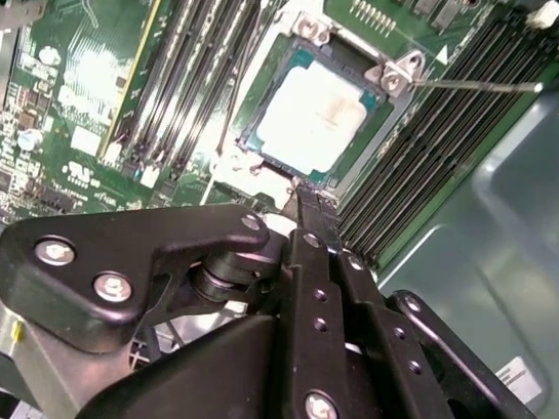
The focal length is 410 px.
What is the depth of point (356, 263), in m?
0.127
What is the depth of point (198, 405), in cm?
6.1
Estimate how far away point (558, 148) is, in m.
0.177
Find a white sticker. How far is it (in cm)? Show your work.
Position in the image: (515, 374)
Edges: (507, 363), (534, 397)
Size in the image = √((534 − 507)² + (397 − 363)²) = 43 px
True size ≈ 1.5 cm
Depth = focal length × true size / size in the image = 410 × 1.5 / 43 = 14.3 cm
